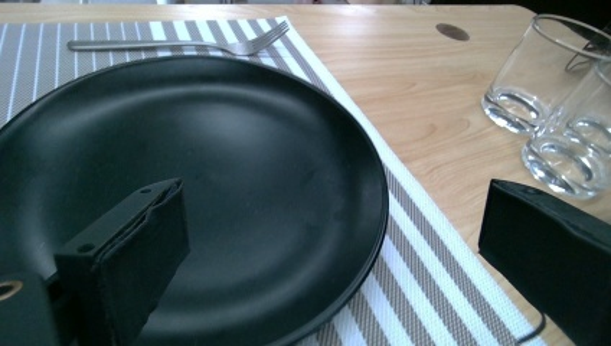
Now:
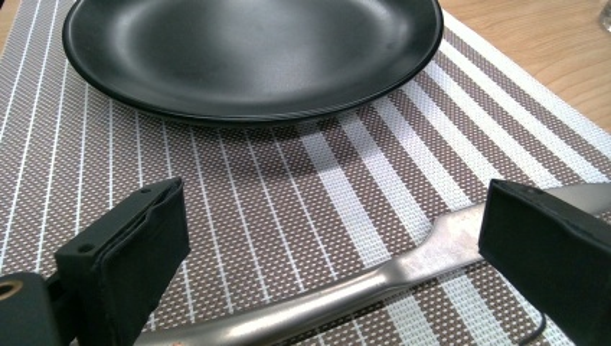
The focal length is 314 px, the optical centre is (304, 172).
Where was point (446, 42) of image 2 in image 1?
[392, 197]
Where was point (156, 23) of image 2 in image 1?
[85, 169]
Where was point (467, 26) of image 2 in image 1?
[410, 172]
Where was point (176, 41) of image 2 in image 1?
[107, 196]
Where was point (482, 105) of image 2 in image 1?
[421, 284]
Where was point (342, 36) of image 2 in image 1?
[291, 192]
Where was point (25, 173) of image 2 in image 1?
out of view
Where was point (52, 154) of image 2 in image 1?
out of view
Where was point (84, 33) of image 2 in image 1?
out of view
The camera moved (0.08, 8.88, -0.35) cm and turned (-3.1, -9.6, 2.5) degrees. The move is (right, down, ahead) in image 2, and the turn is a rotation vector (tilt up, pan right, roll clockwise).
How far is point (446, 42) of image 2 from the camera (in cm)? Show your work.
In image 1: (392, 197)
Lens distortion: small
With the camera's turn undone = (392, 197) rotated by (3.1, 9.6, -2.5) degrees = (453, 176)
Disparity in y = 176 − 42 = 134 px
Pixels from centre = 176 − 172 = 4 px
Depth = (focal length × move down − pixels from centre × move ahead) / disparity = (314 × 8.88 − 4 × (-0.35)) / 134 = (2788.32 − (-1.4)) / 134 = 2789.72 / 134 = 20.8 cm
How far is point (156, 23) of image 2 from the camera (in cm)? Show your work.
In image 1: (85, 169)
Lens distortion: small
With the camera's turn undone = (85, 169) rotated by (3.1, 9.6, -2.5) degrees = (155, 161)
Disparity in y = 161 − 23 = 138 px
Pixels from centre = 161 − 172 = -11 px
Depth = (focal length × move down − pixels from centre × move ahead) / disparity = (314 × 8.88 − (-11) × (-0.35)) / 138 = (2788.32 − 3.85) / 138 = 2784.47 / 138 = 20.2 cm
